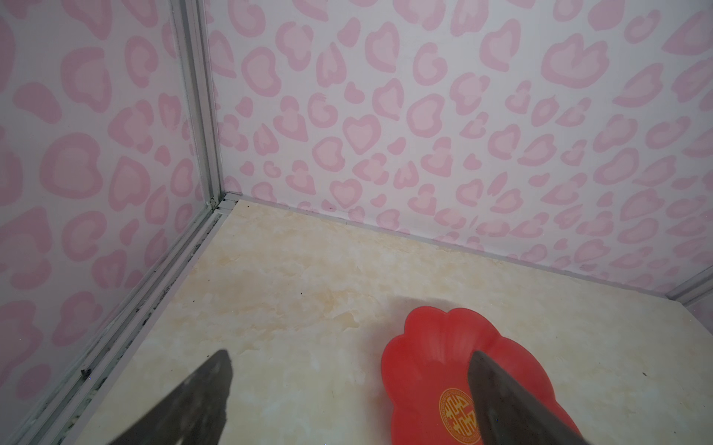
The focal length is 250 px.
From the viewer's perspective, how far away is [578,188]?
513 millimetres

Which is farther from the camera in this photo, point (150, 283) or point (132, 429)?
point (150, 283)

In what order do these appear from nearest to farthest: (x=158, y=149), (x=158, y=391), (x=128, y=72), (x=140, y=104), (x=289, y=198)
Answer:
(x=158, y=391) < (x=128, y=72) < (x=140, y=104) < (x=158, y=149) < (x=289, y=198)

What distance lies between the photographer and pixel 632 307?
22.51 inches

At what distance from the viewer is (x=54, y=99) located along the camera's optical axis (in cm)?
25.3

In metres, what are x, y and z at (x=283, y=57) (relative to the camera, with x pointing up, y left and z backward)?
(0.261, 0.108, -0.421)

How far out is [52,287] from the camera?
28.8 centimetres

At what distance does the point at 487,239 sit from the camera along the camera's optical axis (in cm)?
61.0

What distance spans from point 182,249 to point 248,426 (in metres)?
0.332

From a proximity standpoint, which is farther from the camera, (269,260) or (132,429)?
(269,260)

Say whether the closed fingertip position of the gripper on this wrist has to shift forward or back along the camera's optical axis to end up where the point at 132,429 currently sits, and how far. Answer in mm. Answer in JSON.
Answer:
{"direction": "back", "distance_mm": 33}

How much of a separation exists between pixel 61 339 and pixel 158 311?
0.098m

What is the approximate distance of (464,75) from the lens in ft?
1.360

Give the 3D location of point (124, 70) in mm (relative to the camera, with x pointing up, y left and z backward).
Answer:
(183, 287, -320)

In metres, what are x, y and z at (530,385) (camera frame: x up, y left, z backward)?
(-0.214, -0.256, -0.348)

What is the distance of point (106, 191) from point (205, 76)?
0.235m

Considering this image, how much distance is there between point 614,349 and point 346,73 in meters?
0.693

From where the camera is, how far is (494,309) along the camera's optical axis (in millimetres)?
482

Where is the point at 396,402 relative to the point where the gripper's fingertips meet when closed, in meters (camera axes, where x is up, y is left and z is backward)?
(-0.146, -0.057, -0.196)

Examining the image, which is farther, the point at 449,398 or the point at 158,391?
the point at 449,398

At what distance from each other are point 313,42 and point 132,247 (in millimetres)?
422

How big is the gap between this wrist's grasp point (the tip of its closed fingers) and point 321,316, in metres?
0.319

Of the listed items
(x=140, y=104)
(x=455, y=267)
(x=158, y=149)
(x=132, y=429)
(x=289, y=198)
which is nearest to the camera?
(x=132, y=429)

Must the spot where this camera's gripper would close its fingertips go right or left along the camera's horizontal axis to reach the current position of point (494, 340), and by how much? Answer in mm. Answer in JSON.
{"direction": "right", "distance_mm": 226}

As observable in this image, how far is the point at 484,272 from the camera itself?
0.551 metres

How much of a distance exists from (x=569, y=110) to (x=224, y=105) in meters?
0.623

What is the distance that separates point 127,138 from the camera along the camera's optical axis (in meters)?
0.343
